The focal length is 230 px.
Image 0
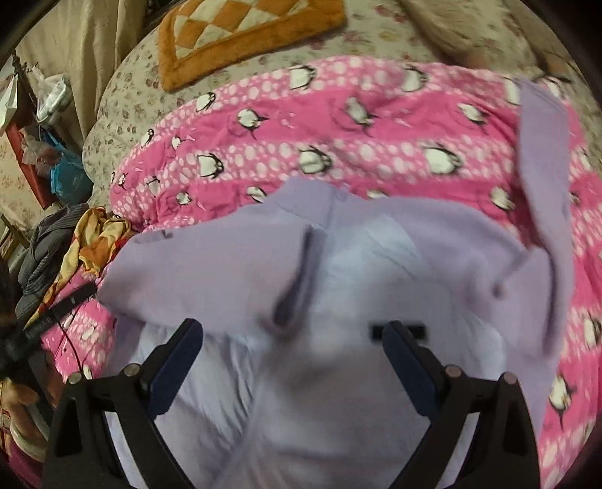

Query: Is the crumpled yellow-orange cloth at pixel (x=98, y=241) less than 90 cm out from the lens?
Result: Yes.
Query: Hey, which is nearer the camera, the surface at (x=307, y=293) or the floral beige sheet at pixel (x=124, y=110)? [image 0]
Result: The surface at (x=307, y=293).
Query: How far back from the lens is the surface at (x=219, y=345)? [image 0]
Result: Around 17 cm.
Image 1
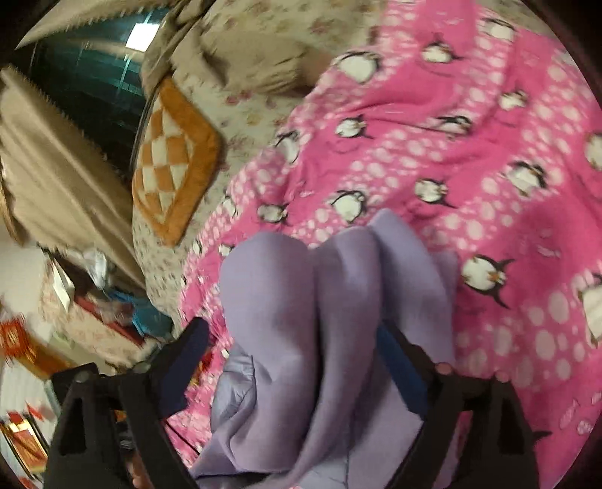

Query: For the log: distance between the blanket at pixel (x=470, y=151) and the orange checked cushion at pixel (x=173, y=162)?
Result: Straight line: 53 cm.
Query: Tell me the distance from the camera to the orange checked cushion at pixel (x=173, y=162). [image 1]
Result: Depth: 43 cm.
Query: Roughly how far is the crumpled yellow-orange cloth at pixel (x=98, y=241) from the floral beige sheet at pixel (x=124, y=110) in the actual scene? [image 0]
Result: Somewhere around 35 cm.
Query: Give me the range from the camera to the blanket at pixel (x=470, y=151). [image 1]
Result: Around 18 cm.
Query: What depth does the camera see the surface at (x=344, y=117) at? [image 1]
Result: Approximately 26 cm.
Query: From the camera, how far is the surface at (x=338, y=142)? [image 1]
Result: Depth: 28 cm.
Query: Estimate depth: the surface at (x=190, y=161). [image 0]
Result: About 36 cm.
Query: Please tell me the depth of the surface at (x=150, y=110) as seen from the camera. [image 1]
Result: Roughly 42 cm from the viewpoint.
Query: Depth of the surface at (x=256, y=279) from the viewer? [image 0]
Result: I'd estimate 20 cm.
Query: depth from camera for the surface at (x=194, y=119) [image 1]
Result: 35 cm from the camera.
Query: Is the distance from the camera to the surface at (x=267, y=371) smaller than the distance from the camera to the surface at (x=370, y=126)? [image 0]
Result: Yes.
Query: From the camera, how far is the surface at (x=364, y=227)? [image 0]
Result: About 22 cm.
